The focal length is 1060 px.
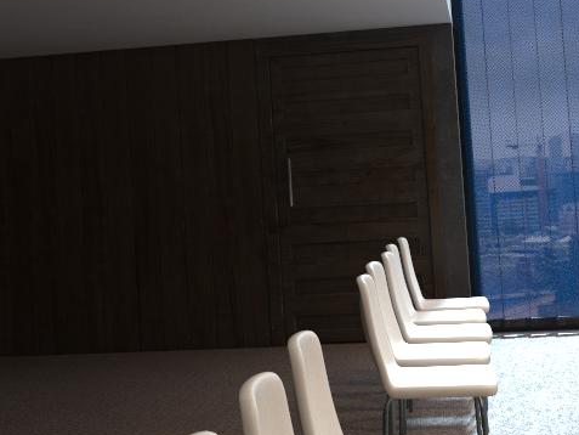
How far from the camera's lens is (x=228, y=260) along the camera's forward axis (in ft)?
28.2

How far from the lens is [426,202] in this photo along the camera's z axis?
8321mm

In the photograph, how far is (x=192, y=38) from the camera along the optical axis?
826 centimetres

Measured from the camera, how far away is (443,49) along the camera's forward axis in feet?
27.0

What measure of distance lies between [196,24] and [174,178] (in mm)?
1532

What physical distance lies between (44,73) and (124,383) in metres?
2.84

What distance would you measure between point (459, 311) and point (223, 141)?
288cm

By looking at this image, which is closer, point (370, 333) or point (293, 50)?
point (370, 333)

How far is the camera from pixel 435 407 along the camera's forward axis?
19.9 feet

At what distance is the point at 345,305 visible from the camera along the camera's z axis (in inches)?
334

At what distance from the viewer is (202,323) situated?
8.65 metres

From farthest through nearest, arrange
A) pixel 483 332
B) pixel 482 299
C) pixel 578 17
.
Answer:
pixel 578 17, pixel 482 299, pixel 483 332

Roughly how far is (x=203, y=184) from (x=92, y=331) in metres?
1.51

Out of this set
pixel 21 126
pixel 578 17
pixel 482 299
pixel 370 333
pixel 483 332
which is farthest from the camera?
pixel 21 126

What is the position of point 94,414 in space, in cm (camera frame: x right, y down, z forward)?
(-115, 115, 647)

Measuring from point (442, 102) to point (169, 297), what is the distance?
8.80 feet

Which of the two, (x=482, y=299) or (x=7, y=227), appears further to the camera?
(x=7, y=227)

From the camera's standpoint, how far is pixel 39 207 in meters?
8.86

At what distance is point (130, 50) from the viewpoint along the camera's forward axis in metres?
8.65

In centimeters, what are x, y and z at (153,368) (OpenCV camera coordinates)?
(-99, 109, 793)

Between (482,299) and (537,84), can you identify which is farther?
(537,84)

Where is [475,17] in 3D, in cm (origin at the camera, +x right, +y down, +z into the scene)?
(149, -160, 839)

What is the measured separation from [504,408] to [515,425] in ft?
1.30
